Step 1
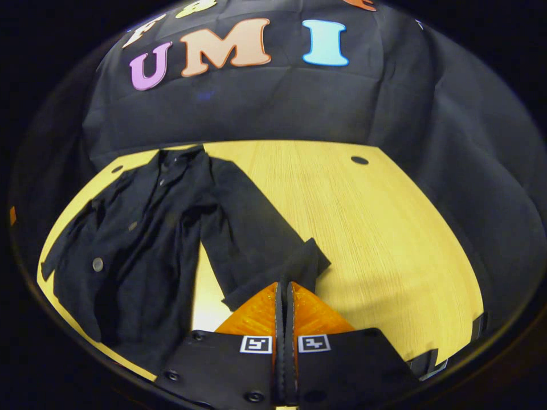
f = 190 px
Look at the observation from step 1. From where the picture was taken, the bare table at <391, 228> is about 11 inches away.
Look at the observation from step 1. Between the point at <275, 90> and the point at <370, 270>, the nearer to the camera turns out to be the point at <370, 270>.
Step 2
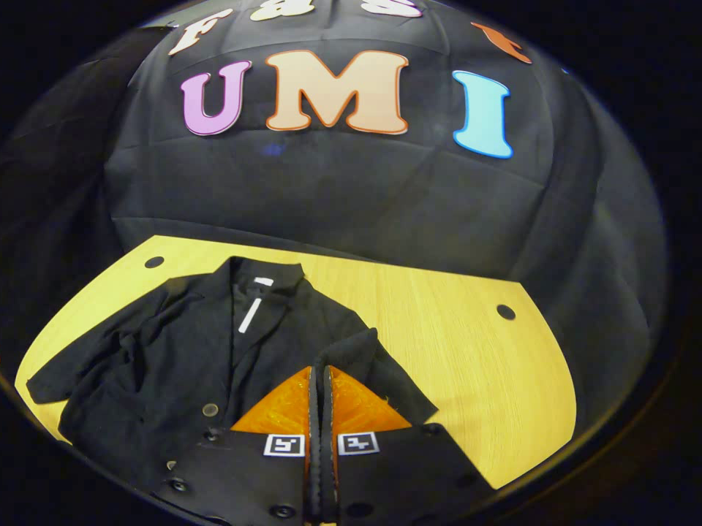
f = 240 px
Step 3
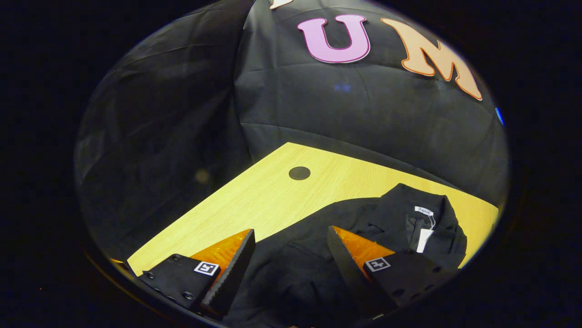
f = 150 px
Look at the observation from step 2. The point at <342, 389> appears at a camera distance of 4 inches.
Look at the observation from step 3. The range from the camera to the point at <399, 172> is 12 inches.
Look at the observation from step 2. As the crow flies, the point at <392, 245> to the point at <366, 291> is 9 inches.
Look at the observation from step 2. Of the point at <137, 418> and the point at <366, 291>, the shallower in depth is the point at <137, 418>.
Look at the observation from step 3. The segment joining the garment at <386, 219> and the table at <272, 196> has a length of 8 inches.
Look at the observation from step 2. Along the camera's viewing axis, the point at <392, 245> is 25 inches out.
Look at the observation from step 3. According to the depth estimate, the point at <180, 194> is 23 inches from the camera.
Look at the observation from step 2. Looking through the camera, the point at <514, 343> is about 14 inches away.
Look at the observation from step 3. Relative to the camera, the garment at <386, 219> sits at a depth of 8 inches.
